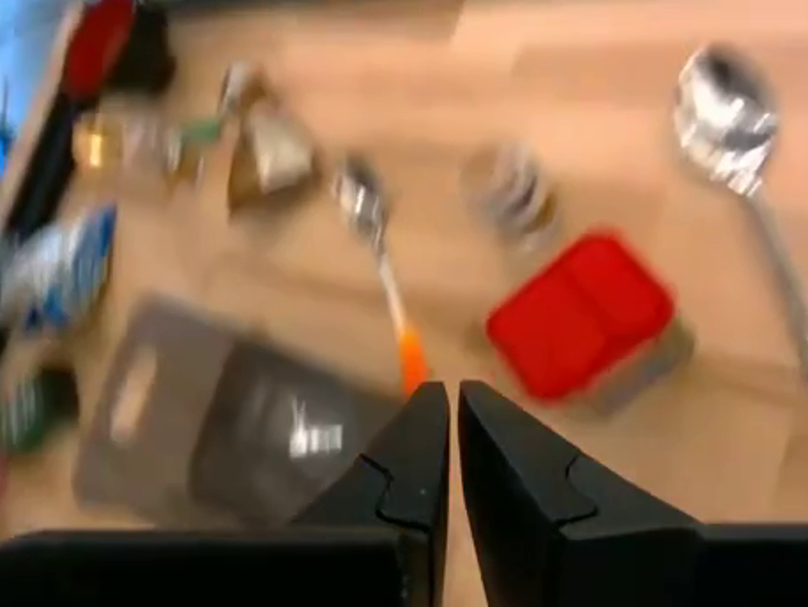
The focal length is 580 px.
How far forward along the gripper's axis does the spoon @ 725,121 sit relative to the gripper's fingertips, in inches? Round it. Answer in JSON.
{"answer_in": 7}
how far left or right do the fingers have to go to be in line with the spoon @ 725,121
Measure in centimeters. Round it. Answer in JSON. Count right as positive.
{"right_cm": 14}
